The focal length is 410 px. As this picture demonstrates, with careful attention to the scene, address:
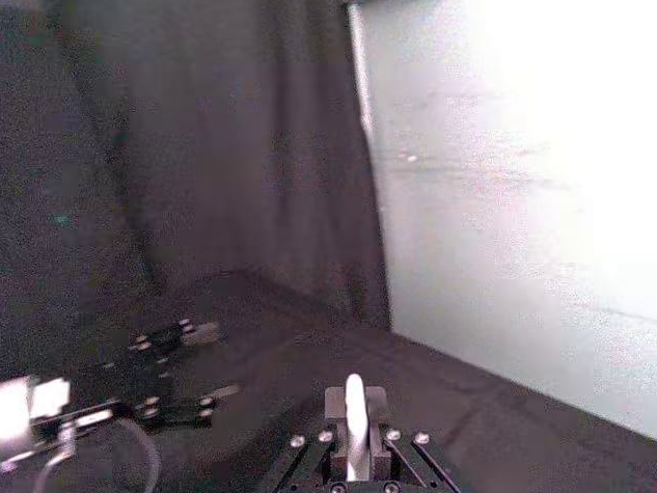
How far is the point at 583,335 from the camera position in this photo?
0.669 metres

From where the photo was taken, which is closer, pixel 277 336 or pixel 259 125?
pixel 277 336

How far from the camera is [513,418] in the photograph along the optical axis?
0.396 meters

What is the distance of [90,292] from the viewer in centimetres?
71.5

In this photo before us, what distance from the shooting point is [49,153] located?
0.623 meters

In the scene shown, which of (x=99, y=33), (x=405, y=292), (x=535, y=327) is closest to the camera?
(x=99, y=33)

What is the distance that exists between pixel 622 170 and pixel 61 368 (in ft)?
2.862

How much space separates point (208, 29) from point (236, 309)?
0.479 meters

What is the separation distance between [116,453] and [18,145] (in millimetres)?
470

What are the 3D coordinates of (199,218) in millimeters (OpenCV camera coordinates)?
(-250, -54, 793)

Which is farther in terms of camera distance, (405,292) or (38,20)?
(405,292)

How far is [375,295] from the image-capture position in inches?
36.65

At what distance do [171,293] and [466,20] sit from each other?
27.21 inches

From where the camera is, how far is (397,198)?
0.862 meters

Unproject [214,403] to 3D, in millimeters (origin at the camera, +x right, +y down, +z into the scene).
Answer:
(-95, 130, 337)

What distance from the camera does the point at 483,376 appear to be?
45.6 centimetres

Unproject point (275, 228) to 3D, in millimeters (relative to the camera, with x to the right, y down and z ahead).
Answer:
(-112, -37, 867)

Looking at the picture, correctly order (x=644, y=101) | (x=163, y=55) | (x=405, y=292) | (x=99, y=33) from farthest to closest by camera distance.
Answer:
(x=405, y=292) → (x=163, y=55) → (x=99, y=33) → (x=644, y=101)

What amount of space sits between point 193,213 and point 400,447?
0.728 metres

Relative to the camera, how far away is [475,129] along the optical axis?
68.7cm

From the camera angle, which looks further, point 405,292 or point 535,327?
point 405,292

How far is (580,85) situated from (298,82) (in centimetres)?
47.1

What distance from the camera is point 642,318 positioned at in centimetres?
59.7
